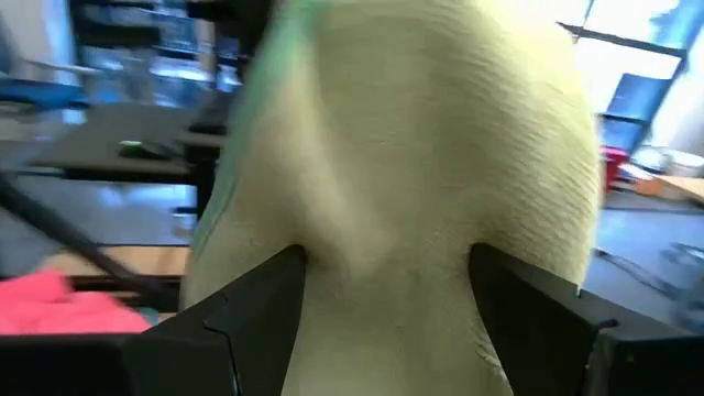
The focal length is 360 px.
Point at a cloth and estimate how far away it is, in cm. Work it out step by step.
Location: (411, 150)
Opposite edges: (211, 198), (597, 198)
Size in pixels = 597 - 211 = 386 px
Actual size ≈ 11.6 cm
Distance = focal length · actual size / size in pixels = 360 · 11.6 / 386 = 10.8 cm
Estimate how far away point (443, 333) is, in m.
0.11
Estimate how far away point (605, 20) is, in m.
3.57
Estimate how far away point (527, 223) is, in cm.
9.9
